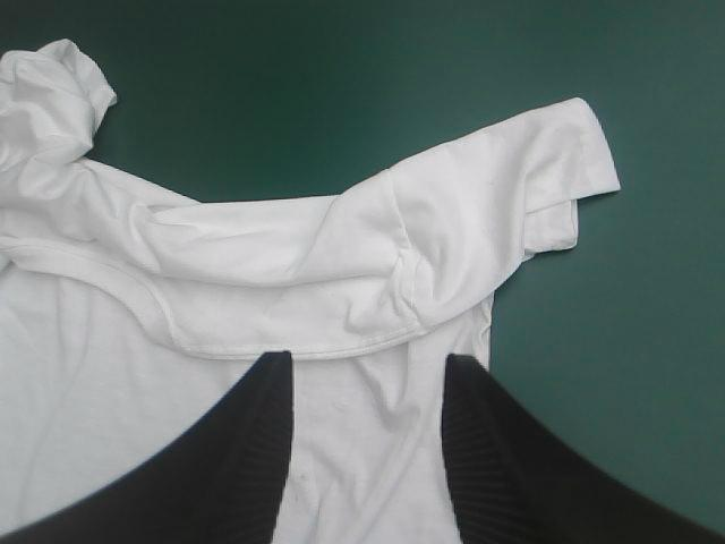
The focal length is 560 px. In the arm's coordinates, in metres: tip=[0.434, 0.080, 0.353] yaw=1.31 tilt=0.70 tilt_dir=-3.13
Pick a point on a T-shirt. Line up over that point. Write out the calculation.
T-shirt: pixel (144, 294)
Spot straight below the gripper: (446, 414)
Gap right in the picture ≈ -0.225 m
Gap up in the picture ≈ 0.084 m
Picture right, in the arm's axes = (cos(yaw), sin(yaw)) = (cos(1.31), sin(1.31)) = (0.258, 0.966)
Picture up, in the arm's axes = (-sin(yaw), cos(yaw)) = (-0.966, 0.258)
Move = gap right · picture right + gap up · picture up = -0.225 · (0.258, 0.966) + 0.084 · (-0.966, 0.258) = (-0.139, -0.196) m
New position = tip + move = (0.434, 0.080) + (-0.139, -0.196) = (0.295, -0.116) m
Length of the move = √((-0.139)² + (-0.196)²) = 0.240 m
Lined up before moving (within 0.02 m)? 0.240 ≥ 0.02, so no
